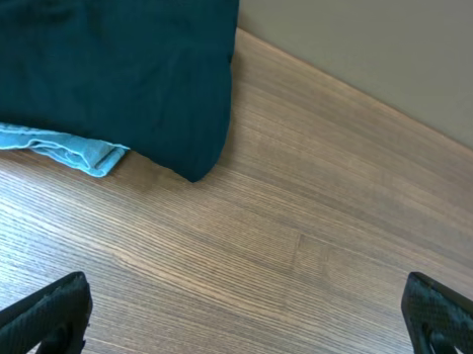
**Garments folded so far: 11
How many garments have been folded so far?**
So far, 11 garments have been folded.

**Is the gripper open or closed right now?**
Wide open

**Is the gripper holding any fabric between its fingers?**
No, there is nothing between the gripper's fingers.

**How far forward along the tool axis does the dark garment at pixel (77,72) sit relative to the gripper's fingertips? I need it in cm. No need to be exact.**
Still 21 cm.

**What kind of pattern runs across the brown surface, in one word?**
Woodgrain

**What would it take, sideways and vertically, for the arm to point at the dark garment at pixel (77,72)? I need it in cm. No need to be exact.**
14 cm left and 3 cm up in the gripper frame.

